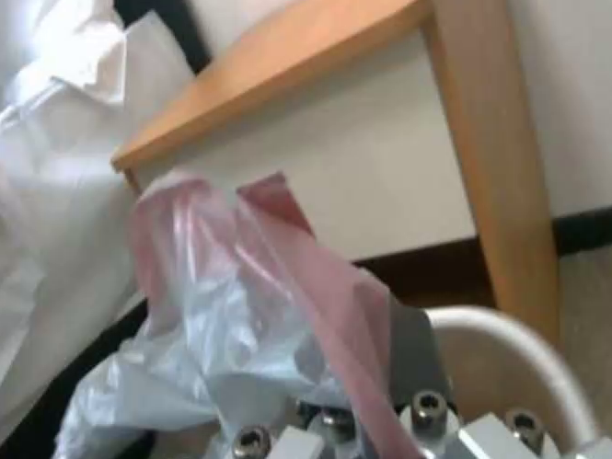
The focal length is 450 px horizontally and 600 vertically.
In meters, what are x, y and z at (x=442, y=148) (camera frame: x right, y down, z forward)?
(0.111, -0.049, 0.359)

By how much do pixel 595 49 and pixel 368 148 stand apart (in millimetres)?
397

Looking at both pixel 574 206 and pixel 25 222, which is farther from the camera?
pixel 574 206

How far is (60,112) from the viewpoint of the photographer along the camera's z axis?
57.4 centimetres

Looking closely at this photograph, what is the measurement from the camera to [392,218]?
411 millimetres

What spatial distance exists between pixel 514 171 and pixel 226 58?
397 millimetres

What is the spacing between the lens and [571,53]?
0.587 meters

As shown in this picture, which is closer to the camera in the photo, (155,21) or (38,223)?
(38,223)

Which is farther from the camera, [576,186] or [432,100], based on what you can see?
[576,186]

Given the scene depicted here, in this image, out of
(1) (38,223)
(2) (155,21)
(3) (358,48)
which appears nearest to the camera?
(3) (358,48)

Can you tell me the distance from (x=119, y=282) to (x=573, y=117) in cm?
64.4

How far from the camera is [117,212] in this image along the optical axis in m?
0.589

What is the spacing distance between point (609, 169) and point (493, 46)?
30.6cm

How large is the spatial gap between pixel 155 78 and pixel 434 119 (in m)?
0.485

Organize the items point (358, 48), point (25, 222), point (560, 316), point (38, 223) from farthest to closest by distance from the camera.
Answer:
point (560, 316), point (38, 223), point (25, 222), point (358, 48)

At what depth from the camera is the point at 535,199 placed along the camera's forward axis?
0.580 metres

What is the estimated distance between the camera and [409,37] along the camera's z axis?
0.326 metres

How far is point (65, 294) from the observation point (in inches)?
19.85

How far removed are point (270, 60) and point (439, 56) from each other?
0.556 ft

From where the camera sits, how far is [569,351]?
583 millimetres

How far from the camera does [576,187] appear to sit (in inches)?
26.16

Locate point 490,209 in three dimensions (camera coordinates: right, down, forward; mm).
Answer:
(159, -13, 377)

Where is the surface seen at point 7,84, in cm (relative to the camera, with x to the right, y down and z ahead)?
(-39.7, -14.5, 62.0)
